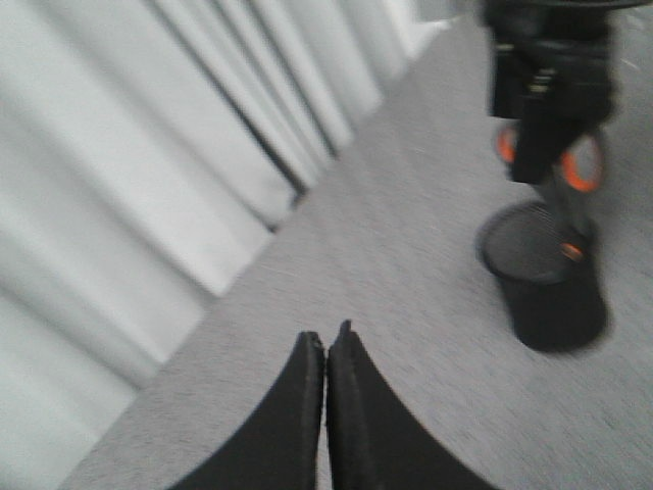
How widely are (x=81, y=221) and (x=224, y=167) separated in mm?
225

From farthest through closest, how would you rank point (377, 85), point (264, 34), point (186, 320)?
point (377, 85) → point (264, 34) → point (186, 320)

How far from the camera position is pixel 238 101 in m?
0.725

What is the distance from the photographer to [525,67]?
0.321m

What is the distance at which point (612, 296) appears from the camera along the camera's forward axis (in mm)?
445

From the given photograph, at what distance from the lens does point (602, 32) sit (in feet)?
0.905

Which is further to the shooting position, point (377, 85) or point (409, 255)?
point (377, 85)

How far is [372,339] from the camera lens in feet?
1.719

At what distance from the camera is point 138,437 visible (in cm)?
56.1

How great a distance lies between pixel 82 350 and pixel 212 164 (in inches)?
11.37

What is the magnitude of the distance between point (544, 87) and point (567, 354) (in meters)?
0.232

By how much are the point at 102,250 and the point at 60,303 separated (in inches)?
2.88

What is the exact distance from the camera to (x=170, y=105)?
2.169 feet

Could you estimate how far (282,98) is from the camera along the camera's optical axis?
780 mm

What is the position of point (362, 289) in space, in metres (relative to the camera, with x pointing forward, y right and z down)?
(0.587, 0.041, 0.076)

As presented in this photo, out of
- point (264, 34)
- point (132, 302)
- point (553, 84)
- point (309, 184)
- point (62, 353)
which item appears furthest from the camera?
point (309, 184)

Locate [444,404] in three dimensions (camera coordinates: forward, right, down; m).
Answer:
(0.437, 0.101, 0.155)

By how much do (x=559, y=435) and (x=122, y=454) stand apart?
0.440m

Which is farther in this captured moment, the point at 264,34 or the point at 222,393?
the point at 264,34

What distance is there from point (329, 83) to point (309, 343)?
2.589 feet

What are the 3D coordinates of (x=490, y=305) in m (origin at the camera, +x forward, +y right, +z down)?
(0.493, 0.159, 0.079)

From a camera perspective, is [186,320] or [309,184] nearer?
[186,320]

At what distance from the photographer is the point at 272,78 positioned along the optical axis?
2.492 ft
